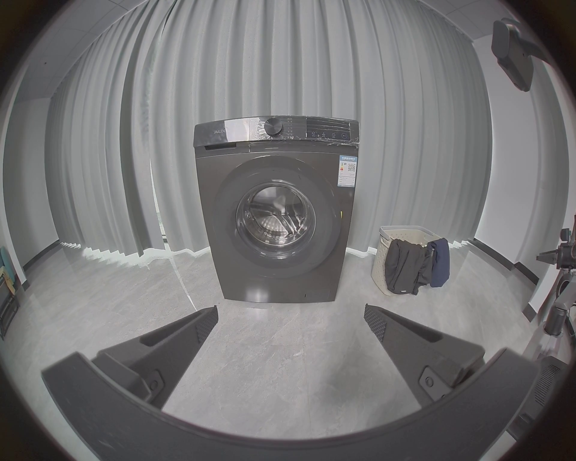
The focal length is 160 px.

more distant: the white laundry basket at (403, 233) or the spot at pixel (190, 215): The spot at pixel (190, 215)
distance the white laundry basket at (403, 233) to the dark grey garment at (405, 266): 35 centimeters
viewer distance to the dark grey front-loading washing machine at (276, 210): 58 centimeters
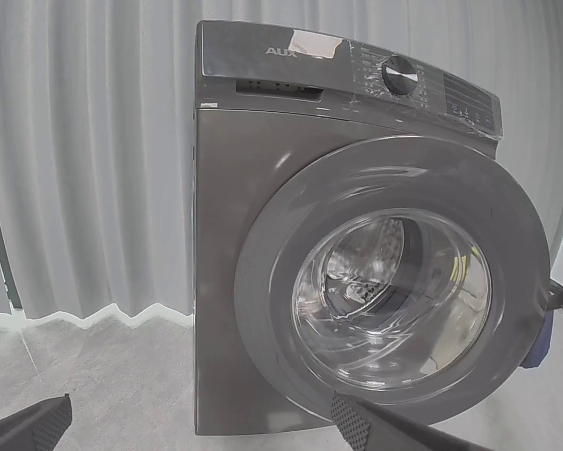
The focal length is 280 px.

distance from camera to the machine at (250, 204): 41 centimeters
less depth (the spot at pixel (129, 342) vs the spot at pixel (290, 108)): The spot at pixel (290, 108)
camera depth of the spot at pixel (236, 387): 51 centimeters
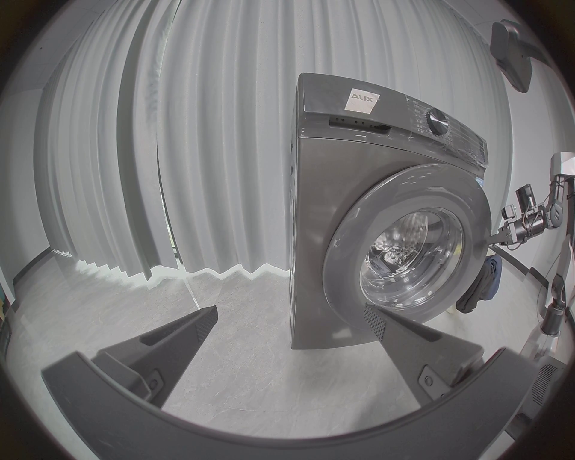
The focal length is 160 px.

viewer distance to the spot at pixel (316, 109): 21 centimeters
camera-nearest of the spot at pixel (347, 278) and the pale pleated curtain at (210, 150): The spot at pixel (347, 278)
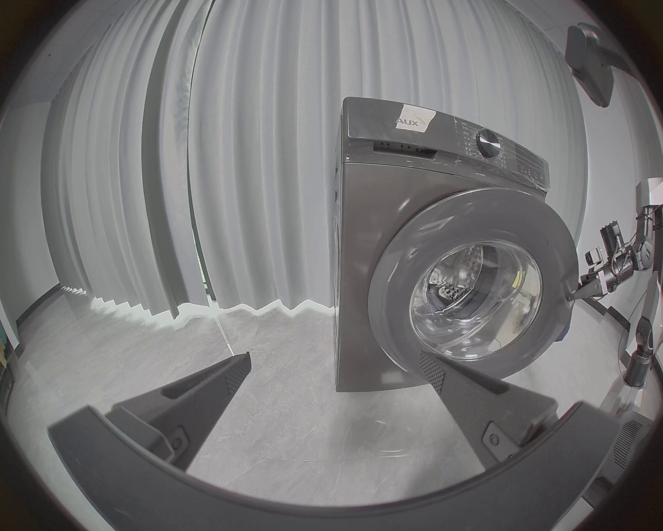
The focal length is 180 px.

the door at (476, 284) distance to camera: 46 centimeters
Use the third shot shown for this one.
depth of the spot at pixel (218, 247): 88 centimeters
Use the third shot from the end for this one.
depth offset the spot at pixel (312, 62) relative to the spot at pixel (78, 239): -39 centimeters
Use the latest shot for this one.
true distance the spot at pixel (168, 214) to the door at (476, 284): 133 centimeters
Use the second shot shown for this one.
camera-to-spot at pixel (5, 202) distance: 61 centimeters
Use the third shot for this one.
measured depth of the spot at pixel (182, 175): 72 centimeters
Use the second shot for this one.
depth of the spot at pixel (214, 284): 42 centimeters
